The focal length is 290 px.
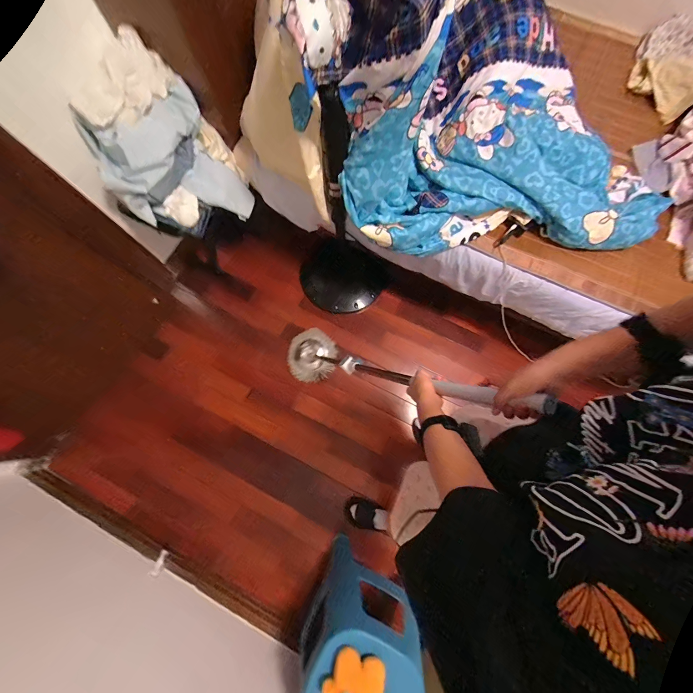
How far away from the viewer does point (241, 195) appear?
1.19m

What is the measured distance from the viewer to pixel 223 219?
1408mm

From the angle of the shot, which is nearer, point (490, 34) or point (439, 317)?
point (490, 34)

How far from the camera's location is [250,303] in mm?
1630

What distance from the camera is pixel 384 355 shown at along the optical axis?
1.51 metres

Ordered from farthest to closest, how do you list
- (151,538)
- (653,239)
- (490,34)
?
(151,538), (653,239), (490,34)

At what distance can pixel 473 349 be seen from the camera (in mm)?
1458

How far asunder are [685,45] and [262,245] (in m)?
2.05

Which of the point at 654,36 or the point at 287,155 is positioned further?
the point at 654,36

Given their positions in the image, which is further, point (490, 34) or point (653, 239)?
point (653, 239)

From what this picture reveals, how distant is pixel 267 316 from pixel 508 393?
4.634 ft

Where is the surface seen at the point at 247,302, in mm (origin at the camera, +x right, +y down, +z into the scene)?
(-550, -247, 1625)

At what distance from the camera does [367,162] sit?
837 millimetres

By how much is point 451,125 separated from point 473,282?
53.9 centimetres

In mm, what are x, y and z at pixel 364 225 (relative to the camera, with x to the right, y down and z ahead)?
(57, -388, 935)

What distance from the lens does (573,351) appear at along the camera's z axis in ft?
1.33

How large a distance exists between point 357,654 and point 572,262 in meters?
1.36

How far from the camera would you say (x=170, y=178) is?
3.343 ft

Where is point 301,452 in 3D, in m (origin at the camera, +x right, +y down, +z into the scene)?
(-0.208, 0.486, 1.343)

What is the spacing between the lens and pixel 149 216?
3.451ft

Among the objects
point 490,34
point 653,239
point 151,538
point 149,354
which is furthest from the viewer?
point 149,354

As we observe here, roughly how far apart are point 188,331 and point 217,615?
4.083ft

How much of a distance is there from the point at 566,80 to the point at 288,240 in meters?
1.25
